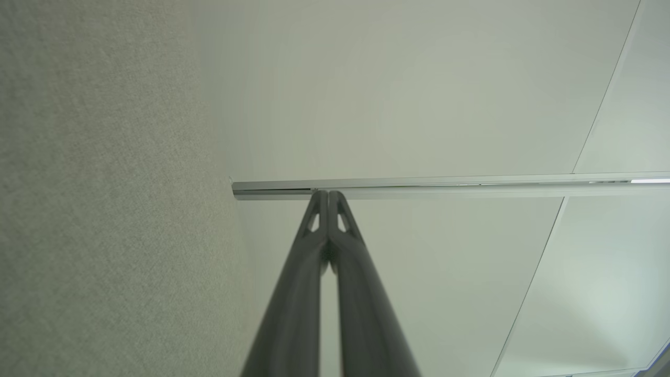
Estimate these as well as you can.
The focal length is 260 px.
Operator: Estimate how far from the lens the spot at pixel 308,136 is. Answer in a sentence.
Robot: The distance between the camera and the spot at pixel 308,136 comes out to 69.9 cm.
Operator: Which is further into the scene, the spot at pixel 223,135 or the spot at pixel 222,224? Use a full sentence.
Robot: Depth comparison of the spot at pixel 223,135 and the spot at pixel 222,224: the farther is the spot at pixel 223,135.
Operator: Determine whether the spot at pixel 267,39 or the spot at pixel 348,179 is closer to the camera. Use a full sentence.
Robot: The spot at pixel 267,39 and the spot at pixel 348,179 differ in depth, and the closer of them is the spot at pixel 267,39.
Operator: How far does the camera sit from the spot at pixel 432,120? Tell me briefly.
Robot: The spot at pixel 432,120 sits 68.7 cm from the camera.
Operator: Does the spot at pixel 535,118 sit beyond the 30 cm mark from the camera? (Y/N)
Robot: Y
